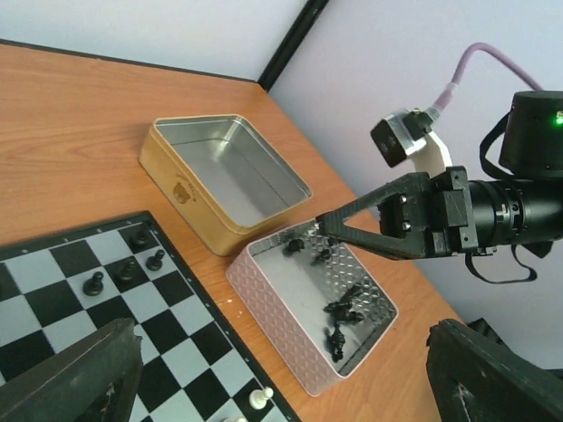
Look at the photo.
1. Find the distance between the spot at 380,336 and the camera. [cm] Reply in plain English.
The distance from the camera to the spot at 380,336 is 43 cm.
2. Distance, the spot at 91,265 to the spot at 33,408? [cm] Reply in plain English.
The straight-line distance between the spot at 91,265 and the spot at 33,408 is 28 cm.
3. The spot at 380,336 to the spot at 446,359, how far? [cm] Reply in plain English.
The spot at 380,336 and the spot at 446,359 are 36 cm apart.
